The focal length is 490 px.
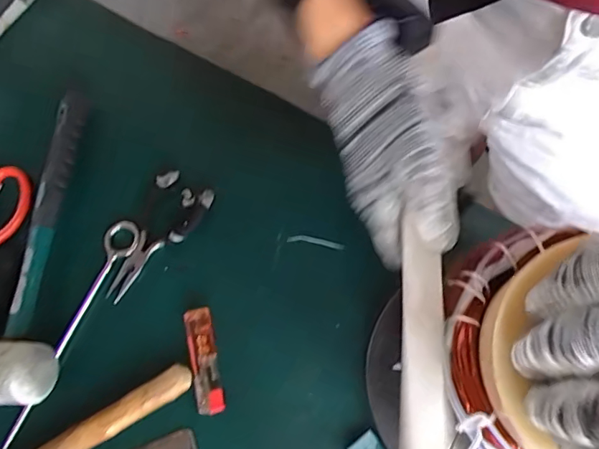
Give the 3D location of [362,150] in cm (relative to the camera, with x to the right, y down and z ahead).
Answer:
(3.5, -4.1, 26.9)

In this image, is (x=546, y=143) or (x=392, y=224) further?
(x=546, y=143)

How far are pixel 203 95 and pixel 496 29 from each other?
0.29m

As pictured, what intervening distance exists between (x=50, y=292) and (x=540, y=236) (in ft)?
1.29

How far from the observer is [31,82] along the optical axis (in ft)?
1.90

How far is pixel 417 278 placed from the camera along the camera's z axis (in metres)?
0.26

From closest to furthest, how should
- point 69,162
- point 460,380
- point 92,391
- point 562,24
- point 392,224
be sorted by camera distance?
point 460,380, point 392,224, point 562,24, point 92,391, point 69,162

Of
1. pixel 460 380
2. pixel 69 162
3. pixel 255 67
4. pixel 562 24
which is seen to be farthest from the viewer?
pixel 255 67

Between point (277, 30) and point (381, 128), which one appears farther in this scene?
point (277, 30)

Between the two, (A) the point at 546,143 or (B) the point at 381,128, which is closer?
(B) the point at 381,128

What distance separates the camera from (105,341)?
1.429ft

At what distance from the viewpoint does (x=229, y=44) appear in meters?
1.33

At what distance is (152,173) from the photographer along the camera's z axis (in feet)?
1.60

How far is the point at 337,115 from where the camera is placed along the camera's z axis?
0.28 m

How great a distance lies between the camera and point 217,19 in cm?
135.9

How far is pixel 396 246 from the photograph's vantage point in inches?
11.05

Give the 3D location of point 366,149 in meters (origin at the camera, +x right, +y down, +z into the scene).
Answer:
(0.037, -0.041, 0.268)

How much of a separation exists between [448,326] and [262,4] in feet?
4.24

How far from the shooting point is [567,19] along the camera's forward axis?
30.5cm

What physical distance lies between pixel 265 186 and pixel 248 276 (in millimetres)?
86

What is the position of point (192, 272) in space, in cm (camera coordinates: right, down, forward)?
(-9.7, 4.4, 45.3)

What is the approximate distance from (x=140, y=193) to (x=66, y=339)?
0.481 feet

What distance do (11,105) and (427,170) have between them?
1.709 feet
